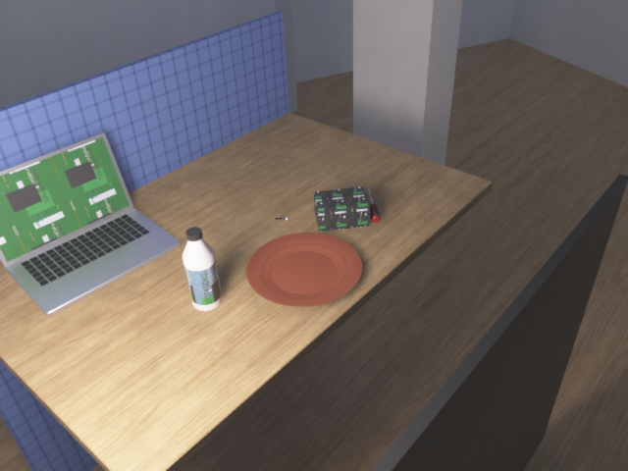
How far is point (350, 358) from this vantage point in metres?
2.167

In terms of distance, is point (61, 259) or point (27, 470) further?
point (27, 470)

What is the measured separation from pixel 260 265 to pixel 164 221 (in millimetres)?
321

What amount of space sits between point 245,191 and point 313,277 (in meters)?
0.398

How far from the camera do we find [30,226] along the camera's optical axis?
130.5 cm

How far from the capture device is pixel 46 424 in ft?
5.347

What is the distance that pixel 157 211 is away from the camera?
4.803 feet

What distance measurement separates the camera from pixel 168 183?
1.571m

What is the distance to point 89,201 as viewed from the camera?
1.384 metres

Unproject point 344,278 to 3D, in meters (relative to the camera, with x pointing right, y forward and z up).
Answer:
(0.065, 1.214, -0.089)

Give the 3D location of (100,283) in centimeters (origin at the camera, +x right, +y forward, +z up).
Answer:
(-45.1, 122.9, -10.1)

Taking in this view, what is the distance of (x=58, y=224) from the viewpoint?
1345 mm

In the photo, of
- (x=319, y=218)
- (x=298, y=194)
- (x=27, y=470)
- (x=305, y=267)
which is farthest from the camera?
(x=27, y=470)

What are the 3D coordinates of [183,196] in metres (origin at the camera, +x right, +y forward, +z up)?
(-0.339, 1.515, 0.101)

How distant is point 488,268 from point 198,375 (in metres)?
1.806

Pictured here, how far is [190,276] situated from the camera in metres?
1.117

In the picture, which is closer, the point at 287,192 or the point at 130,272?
the point at 130,272

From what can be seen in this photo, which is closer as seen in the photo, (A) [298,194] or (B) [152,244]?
(B) [152,244]

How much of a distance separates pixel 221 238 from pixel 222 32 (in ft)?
2.023

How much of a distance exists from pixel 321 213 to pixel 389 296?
117.3 cm

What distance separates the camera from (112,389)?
1.016 meters

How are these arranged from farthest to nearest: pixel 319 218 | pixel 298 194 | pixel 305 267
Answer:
pixel 298 194 → pixel 319 218 → pixel 305 267

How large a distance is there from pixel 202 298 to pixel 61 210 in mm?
453
